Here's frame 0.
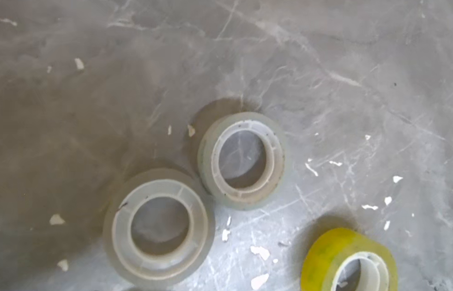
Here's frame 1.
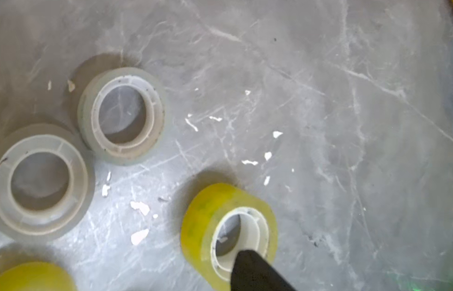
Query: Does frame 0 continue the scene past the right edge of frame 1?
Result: No.
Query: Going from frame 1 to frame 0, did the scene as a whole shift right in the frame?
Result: Yes.
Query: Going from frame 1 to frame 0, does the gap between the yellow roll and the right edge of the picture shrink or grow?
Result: Shrink.
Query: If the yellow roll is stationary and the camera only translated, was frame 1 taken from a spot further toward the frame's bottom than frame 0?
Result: Yes.
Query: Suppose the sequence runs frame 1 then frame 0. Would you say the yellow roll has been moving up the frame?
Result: No.
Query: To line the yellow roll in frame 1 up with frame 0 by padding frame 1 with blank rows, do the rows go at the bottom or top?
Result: Top.
